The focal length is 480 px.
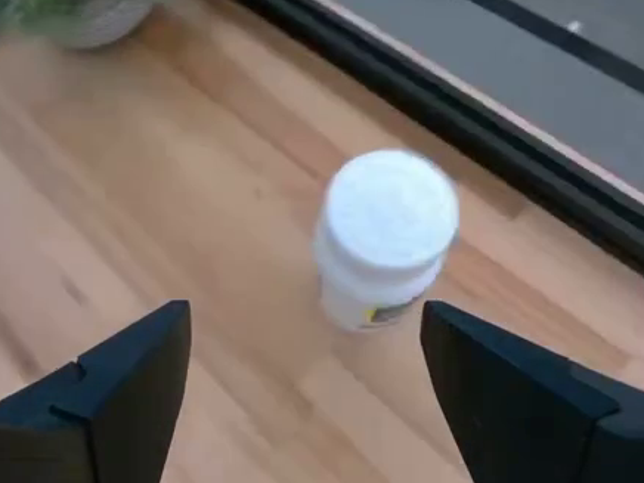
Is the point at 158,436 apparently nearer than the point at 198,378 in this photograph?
Yes

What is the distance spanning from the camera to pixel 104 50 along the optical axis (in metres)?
0.309

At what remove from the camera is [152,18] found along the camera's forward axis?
12.58 inches

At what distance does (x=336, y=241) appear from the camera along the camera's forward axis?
0.166 m

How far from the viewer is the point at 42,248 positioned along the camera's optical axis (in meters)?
0.255

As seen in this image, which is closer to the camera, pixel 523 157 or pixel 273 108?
pixel 523 157

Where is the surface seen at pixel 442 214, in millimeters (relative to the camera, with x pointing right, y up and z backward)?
(39, 9, -162)

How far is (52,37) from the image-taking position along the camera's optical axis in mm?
280

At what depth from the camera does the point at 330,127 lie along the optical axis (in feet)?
0.940

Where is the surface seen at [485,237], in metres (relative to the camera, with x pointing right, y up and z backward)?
(0.085, 0.002, -0.262)

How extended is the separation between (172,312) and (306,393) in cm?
15.0

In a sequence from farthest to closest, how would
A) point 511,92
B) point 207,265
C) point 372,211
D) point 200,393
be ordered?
point 511,92 > point 207,265 > point 200,393 > point 372,211

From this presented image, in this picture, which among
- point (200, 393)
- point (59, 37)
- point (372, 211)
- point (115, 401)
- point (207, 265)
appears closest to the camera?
point (115, 401)

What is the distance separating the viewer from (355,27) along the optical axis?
29.2cm

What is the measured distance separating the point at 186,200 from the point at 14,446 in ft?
0.773

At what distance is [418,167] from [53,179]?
221 mm

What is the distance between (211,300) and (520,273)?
0.521ft

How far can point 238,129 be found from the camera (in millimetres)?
286

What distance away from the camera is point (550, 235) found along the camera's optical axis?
0.263 meters

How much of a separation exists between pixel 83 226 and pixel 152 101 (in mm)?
92

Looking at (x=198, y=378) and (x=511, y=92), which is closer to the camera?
(x=198, y=378)

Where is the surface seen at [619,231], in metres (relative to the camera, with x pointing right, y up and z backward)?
(0.142, 0.005, -0.247)

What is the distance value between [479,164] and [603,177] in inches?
2.33
